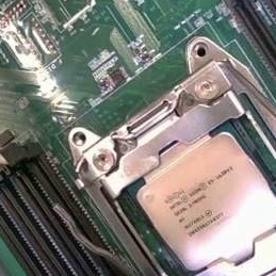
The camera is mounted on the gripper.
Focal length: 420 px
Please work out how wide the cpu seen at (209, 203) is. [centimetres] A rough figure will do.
4 centimetres.
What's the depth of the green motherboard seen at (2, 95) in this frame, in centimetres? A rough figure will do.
17 centimetres.
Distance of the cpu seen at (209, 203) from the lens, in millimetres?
151 millimetres.
